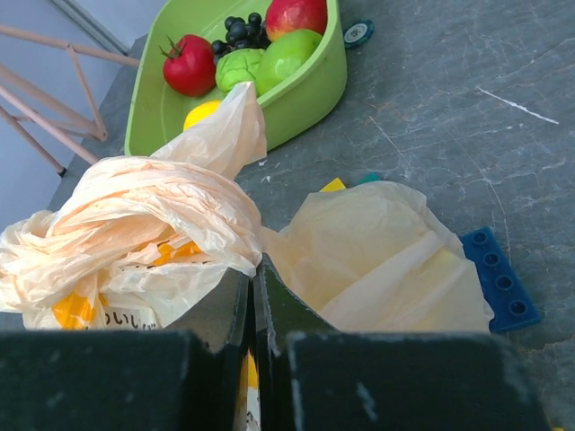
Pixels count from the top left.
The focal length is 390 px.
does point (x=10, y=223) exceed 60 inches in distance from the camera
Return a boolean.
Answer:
false
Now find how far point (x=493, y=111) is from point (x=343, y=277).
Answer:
around 7.7 inches
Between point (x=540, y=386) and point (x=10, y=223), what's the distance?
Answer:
around 32.1 inches
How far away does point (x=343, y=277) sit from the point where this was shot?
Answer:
around 8.2 inches
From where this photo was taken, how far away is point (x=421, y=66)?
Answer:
around 14.3 inches
